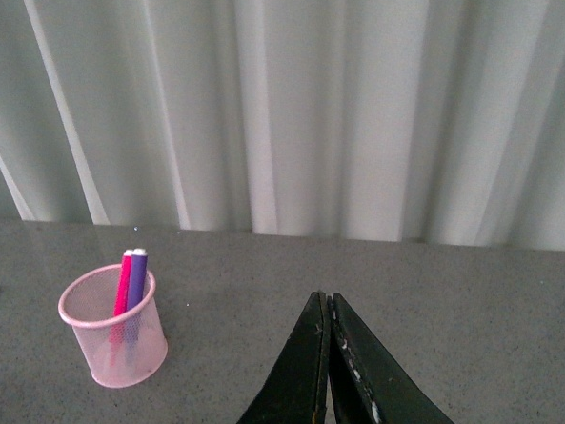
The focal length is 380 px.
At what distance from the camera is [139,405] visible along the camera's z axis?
0.372 m

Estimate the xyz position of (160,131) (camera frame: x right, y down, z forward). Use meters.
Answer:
(-0.189, -0.126, 0.591)

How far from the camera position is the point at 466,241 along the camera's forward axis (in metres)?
0.612

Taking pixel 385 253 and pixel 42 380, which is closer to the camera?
pixel 42 380

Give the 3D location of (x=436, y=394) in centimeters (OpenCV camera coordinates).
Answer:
(15.5, 18.5, 37.5)

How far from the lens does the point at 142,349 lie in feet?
1.252

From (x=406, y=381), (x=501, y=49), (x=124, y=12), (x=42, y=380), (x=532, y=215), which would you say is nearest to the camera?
(x=406, y=381)

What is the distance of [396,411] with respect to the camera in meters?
0.060

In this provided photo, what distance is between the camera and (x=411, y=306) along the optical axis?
492 millimetres

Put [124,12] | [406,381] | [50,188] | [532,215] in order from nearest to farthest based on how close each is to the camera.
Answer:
[406,381]
[124,12]
[532,215]
[50,188]

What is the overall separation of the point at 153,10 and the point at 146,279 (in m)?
0.342

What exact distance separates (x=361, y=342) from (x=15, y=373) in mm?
480

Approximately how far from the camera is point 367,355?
73 millimetres

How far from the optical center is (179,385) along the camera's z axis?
392 millimetres

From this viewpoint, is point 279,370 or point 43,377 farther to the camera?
point 43,377

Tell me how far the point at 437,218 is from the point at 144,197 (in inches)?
20.44

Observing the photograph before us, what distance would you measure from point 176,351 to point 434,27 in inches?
20.20

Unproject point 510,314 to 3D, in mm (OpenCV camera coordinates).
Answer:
(287, 130, 469)

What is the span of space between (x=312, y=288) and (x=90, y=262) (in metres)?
0.351

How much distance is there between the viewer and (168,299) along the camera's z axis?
51.5 cm

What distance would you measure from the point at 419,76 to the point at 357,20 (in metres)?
0.110

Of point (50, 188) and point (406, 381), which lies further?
point (50, 188)

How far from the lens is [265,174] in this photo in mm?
600
